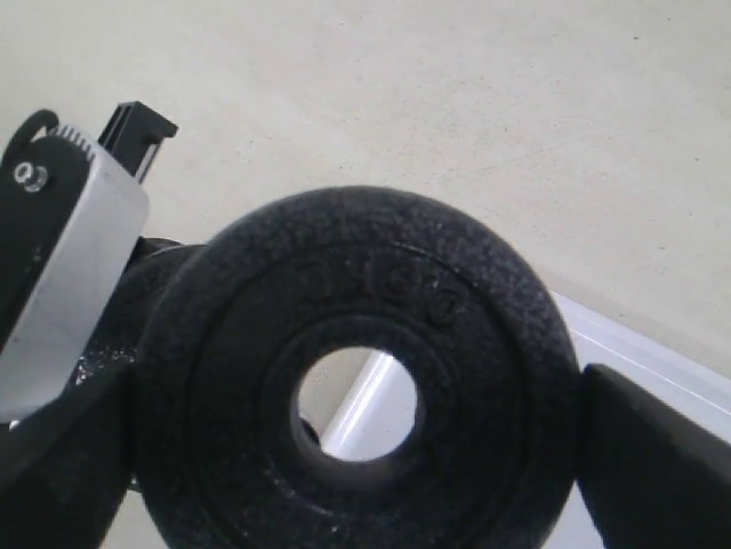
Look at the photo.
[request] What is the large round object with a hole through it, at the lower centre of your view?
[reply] A weight plate
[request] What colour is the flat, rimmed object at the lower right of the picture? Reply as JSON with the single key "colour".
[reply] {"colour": "white"}
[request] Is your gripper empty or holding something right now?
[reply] Holding something
[request] Is it the black plate @ (457, 332) or pixel (557, 110) that's farther from the camera?
[reply] Pixel (557, 110).
